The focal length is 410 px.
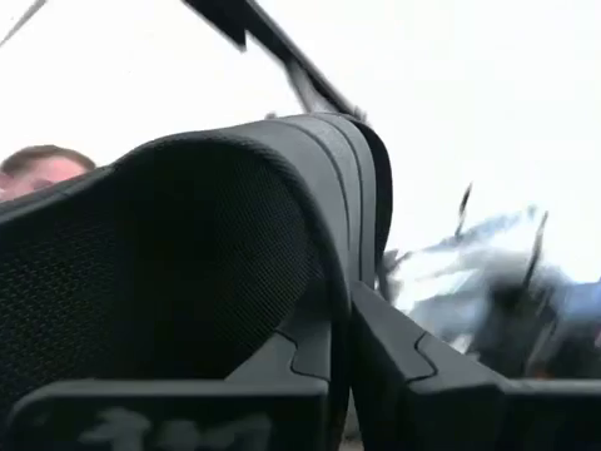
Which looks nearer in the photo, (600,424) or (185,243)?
(600,424)

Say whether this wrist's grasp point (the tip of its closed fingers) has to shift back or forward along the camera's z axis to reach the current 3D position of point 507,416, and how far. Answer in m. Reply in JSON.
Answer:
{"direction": "back", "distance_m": 0.074}

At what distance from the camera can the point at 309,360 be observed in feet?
0.207

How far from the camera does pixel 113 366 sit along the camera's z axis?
12.0 cm

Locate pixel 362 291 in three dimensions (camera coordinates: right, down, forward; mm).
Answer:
(15, 16, 96)

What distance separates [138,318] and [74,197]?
43 mm

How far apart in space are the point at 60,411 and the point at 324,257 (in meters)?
0.062

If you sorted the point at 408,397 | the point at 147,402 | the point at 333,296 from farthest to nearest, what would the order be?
the point at 333,296, the point at 408,397, the point at 147,402

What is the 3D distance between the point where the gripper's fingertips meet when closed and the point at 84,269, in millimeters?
71

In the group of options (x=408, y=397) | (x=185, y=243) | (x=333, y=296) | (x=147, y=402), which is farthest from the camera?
(x=185, y=243)

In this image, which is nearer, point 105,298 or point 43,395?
point 43,395

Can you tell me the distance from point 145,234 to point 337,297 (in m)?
0.068

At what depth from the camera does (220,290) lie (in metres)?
0.139

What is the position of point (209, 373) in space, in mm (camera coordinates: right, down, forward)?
(-31, 51, 137)

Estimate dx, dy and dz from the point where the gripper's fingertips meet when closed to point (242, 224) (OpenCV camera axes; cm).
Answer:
(-2.9, -1.9, 2.7)

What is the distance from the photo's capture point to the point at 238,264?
139 mm

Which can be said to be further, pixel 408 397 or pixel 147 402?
pixel 408 397

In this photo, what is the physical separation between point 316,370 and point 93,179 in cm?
8.7

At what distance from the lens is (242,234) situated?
0.137m

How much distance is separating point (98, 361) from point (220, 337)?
1.52 inches

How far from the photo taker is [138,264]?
0.411 feet

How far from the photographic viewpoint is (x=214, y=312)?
13.9cm

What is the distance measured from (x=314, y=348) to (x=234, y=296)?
0.077 m

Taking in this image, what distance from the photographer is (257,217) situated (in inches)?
5.32

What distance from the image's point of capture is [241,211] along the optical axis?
0.439 feet

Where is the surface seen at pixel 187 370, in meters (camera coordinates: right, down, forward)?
(-0.039, 0.049, 0.137)
